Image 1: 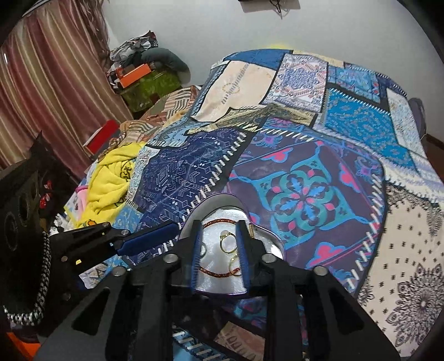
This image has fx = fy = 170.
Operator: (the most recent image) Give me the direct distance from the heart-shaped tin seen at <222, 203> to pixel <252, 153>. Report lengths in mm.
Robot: Approx. 86 millimetres.
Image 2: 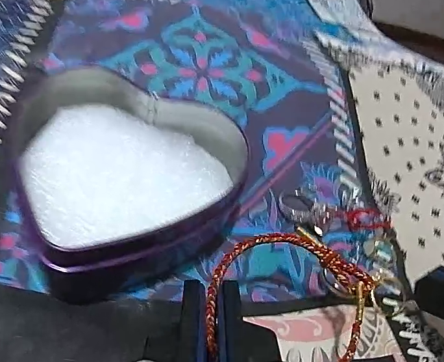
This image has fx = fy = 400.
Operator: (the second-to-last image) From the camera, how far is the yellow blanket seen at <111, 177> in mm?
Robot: Approx. 423 millimetres.
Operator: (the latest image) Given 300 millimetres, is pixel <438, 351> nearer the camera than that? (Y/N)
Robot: Y.
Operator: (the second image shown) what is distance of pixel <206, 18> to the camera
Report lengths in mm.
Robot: Approx. 269 millimetres.
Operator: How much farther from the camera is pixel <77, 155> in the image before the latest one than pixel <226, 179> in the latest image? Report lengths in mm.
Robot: 1096 millimetres.
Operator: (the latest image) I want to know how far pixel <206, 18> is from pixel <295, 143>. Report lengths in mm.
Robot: Approx. 116 millimetres.
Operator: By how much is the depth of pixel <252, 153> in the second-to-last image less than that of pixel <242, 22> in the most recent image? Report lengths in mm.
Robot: 59 millimetres.
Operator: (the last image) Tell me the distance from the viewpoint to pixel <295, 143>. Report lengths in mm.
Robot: Approx. 228 millimetres.
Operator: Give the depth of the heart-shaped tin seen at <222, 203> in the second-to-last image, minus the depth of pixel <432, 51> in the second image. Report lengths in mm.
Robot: -1738 millimetres.
